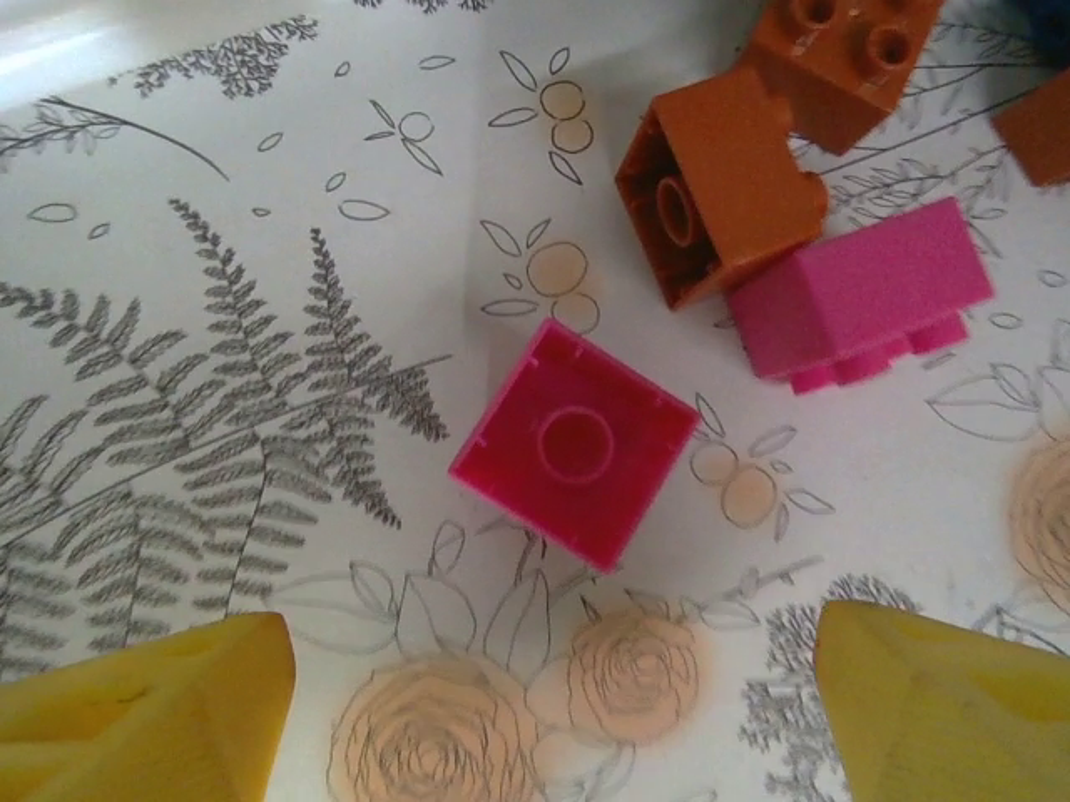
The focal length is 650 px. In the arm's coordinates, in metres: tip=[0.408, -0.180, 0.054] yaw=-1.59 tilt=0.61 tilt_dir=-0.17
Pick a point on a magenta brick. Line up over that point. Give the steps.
Magenta brick: pixel (574, 443)
Spot straight below the gripper: (534, 602)
Offset right in the image ≈ 0.005 m
Offset up in the image ≈ 0.030 m
Image right, in the arm's axes = (cos(yaw), sin(yaw)) = (cos(-1.59), sin(-1.59)) = (-0.019, -1.000)
Image up, in the arm's axes = (-sin(yaw), cos(yaw)) = (1.000, -0.019)
Move = offset right · image right + offset up · image up = 0.005 · (-0.019, -1.000) + 0.030 · (1.000, -0.019) = (0.030, -0.006) m
New position = tip + move = (0.408, -0.180) + (0.030, -0.006) = (0.438, -0.186) m
Distance to move = √(0.030² + (-0.006)²) = 0.031 m
Already lined up (within 0.02 m)? 0.031 ≥ 0.02, so no
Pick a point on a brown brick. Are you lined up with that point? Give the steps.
Brown brick: pixel (711, 192)
Spot straight below the gripper: (534, 602)
Offset right in the image ≈ 0.027 m
Offset up in the image ≈ 0.070 m
Image right, in the arm's axes = (cos(yaw), sin(yaw)) = (cos(-1.59), sin(-1.59)) = (-0.019, -1.000)
Image up, in the arm's axes = (-sin(yaw), cos(yaw)) = (1.000, -0.019)
Move = offset right · image right + offset up · image up = 0.027 · (-0.019, -1.000) + 0.070 · (1.000, -0.019) = (0.069, -0.028) m
New position = tip + move = (0.408, -0.180) + (0.069, -0.028) = (0.477, -0.208) m
Distance to move = √(0.069² + (-0.028)²) = 0.074 m
Lined up (within 0.02 m)? 0.074 ≥ 0.02, so no
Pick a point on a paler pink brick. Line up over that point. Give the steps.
Paler pink brick: pixel (853, 293)
Spot straight below the gripper: (534, 602)
Offset right in the image ≈ 0.051 m
Offset up in the image ≈ 0.053 m
Image right, in the arm's axes = (cos(yaw), sin(yaw)) = (cos(-1.59), sin(-1.59)) = (-0.019, -1.000)
Image up, in the arm's axes = (-sin(yaw), cos(yaw)) = (1.000, -0.019)
Move = offset right · image right + offset up · image up = 0.051 · (-0.019, -1.000) + 0.053 · (1.000, -0.019) = (0.052, -0.052) m
New position = tip + move = (0.408, -0.180) + (0.052, -0.052) = (0.460, -0.232) m
Distance to move = √(0.052² + (-0.052)²) = 0.074 m
Already lined up (within 0.02 m)? 0.074 ≥ 0.02, so no
